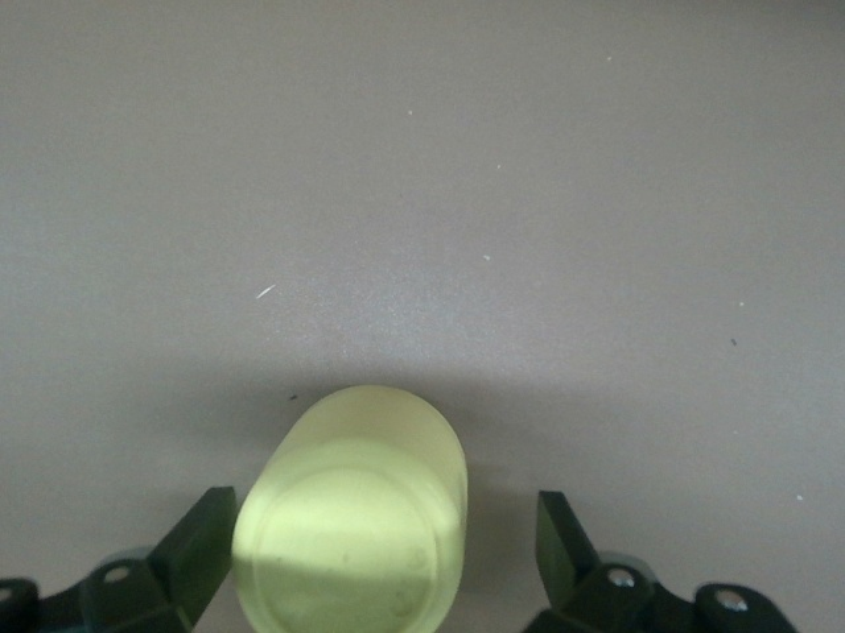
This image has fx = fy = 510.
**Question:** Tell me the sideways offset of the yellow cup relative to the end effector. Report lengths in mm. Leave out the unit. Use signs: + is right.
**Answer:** -7

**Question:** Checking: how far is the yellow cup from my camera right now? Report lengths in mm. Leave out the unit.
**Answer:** 118

